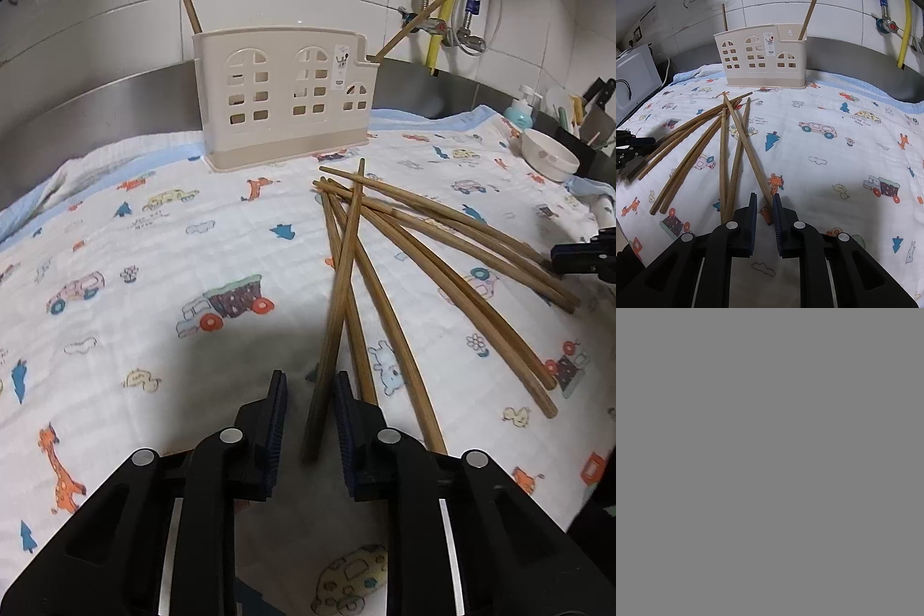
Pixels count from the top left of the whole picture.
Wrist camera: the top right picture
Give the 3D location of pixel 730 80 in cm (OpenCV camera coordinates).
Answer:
(-9.3, -18.0, 31.5)

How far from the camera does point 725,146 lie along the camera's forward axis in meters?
0.187

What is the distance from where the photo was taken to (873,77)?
28.3cm

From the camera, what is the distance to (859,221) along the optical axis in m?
0.111

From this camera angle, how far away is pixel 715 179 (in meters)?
0.155

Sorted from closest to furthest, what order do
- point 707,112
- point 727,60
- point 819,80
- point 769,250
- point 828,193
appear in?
point 769,250 → point 828,193 → point 707,112 → point 727,60 → point 819,80

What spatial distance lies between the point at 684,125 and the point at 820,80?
0.319m

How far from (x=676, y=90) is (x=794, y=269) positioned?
540 mm

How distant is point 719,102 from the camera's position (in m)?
0.273

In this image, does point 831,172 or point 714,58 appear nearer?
point 831,172

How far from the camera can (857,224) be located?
110 mm

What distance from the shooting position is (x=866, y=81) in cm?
30.2

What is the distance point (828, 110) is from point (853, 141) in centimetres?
7.6

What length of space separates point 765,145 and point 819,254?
14.4cm

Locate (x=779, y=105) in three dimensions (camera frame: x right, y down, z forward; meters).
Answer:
(0.017, -0.084, 0.242)

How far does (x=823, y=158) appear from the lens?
0.538 ft

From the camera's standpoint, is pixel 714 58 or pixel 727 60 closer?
pixel 727 60

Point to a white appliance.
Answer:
(626, 78)
